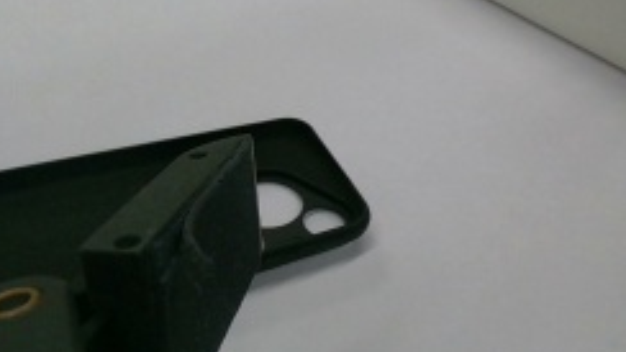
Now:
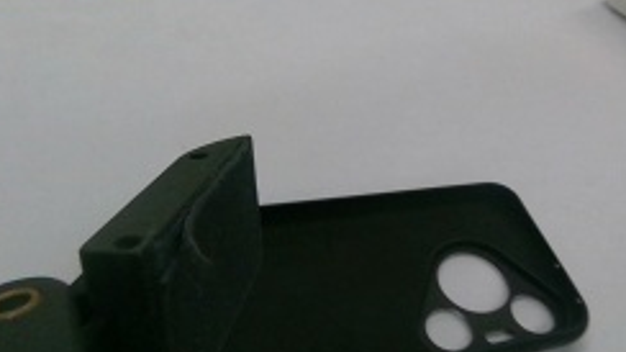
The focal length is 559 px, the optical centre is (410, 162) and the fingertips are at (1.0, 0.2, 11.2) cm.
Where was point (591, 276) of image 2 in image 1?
[382, 186]
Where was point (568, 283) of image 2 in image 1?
[355, 194]
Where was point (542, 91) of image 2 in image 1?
[351, 40]
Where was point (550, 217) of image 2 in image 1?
[346, 143]
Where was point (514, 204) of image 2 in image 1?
[309, 134]
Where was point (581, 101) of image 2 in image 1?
[388, 46]
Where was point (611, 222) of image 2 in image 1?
[406, 141]
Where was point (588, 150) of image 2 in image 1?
[390, 85]
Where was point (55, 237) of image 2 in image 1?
out of view
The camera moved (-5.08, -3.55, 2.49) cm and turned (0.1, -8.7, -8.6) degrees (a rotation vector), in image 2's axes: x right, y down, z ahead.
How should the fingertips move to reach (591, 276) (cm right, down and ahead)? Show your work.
Match in image 1: (382, 186)
Lens distortion: small
With the camera's turn undone = (382, 186) rotated by (-0.1, 8.7, 8.6) degrees = (463, 189)
Parallax in x = 463 − 591 = -128 px
Pixels from centre = 463 − 410 = 53 px
Depth = (focal length × move right − pixels from centre × move ahead) / parallax = (559 × (-5.08) − 53 × 2.49) / (-128) = (-2839.72 − 131.97) / (-128) = -2971.69 / (-128) = 23.2 cm
Right of the camera = (x − centre x) × depth / focal length = (591 − 410) × 23.2 / 559 = 7.5 cm
Down from the camera = (y − centre y) × depth / focal length = (276 − 162) × 23.2 / 559 = 4.7 cm
Offset = (right, down, depth) − fingertips = (7.5, 4.7, 23.2) − (1.0, 0.2, 11.2) = (6.5, 4.5, 12.0) cm
Between the fingers? no
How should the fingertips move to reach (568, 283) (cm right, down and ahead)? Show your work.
Match in image 1: (355, 194)
Lens distortion: small
With the camera's turn undone = (355, 194) rotated by (-0.1, 8.7, 8.6) degrees = (436, 193)
Parallax in x = 436 − 568 = -132 px
Pixels from centre = 436 − 410 = 26 px
Depth = (focal length × move right − pixels from centre × move ahead) / parallax = (559 × (-5.08) − 26 × 2.49) / (-132) = (-2839.72 − 64.74) / (-132) = -2904.46 / (-132) = 22.0 cm
Right of the camera = (x − centre x) × depth / focal length = (568 − 410) × 22.0 / 559 = 6.2 cm
Down from the camera = (y − centre y) × depth / focal length = (283 − 162) × 22.0 / 559 = 4.8 cm
Offset = (right, down, depth) − fingertips = (6.2, 4.8, 22.0) − (1.0, 0.2, 11.2) = (5.2, 4.6, 10.8) cm
Between the fingers? no
